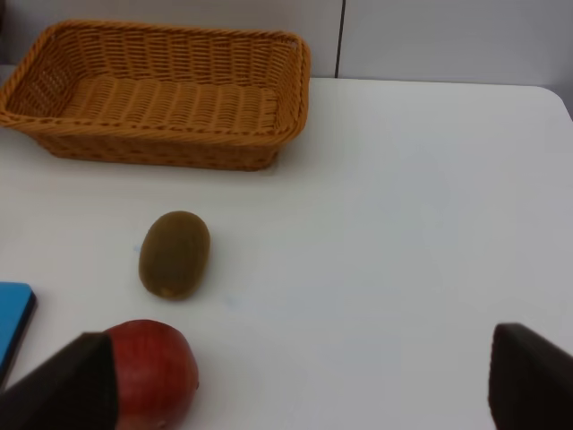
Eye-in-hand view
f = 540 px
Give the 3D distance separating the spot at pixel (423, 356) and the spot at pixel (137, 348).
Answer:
approximately 0.214 m
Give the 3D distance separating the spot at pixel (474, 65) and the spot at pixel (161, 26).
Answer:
approximately 0.377 m
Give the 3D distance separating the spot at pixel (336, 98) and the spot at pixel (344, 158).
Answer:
approximately 0.114 m
